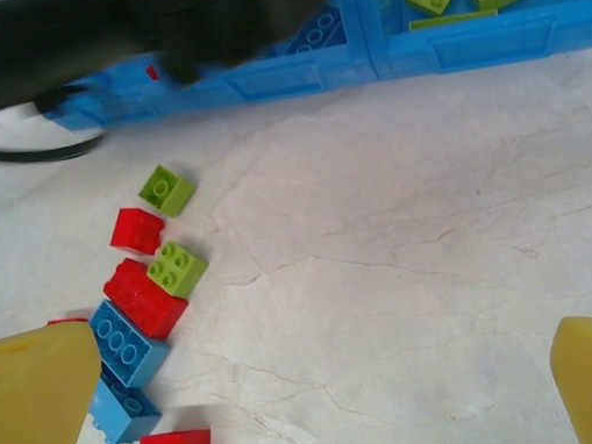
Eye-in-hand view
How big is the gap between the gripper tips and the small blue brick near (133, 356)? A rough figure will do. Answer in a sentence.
Right now, the small blue brick near (133, 356) is 287 millimetres from the gripper tips.
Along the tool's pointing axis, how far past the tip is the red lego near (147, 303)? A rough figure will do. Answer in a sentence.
Projected onto the approach axis, the distance from the fingertips to the red lego near (147, 303) comes to 189 millimetres.
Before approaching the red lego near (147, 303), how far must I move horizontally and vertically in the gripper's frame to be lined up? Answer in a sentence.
The sideways and vertical offset from the gripper's axis to the red lego near (147, 303) is 127 millimetres to the left and 163 millimetres down.
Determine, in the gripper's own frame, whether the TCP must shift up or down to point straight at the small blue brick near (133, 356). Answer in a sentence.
To aim directly at the small blue brick near (133, 356), the end effector must shift, in its own frame, down.
